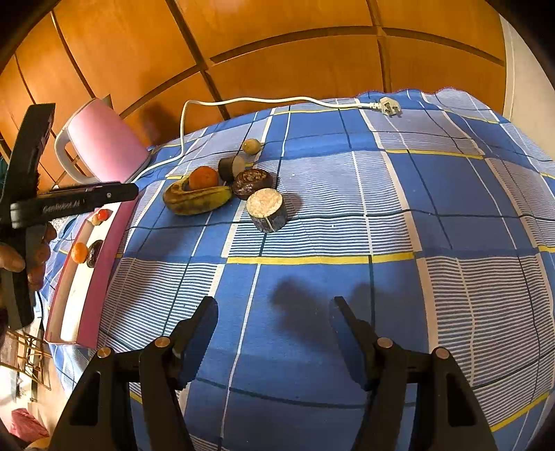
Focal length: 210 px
closer to viewer point (x=300, y=228) vs point (x=161, y=136):
point (x=300, y=228)
closer to viewer point (x=288, y=339) vs point (x=178, y=205):
point (x=288, y=339)
closer to viewer point (x=438, y=294) vs point (x=351, y=358):
point (x=351, y=358)
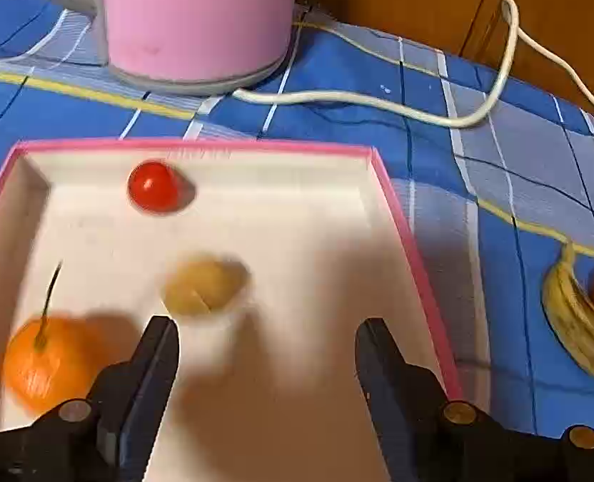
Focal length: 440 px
closer to viewer point (x=253, y=111) vs point (x=276, y=339):
point (x=276, y=339)
closer to viewer point (x=525, y=191) vs point (x=522, y=291):
point (x=522, y=291)
closer to viewer point (x=147, y=97) vs point (x=246, y=404):
point (x=246, y=404)
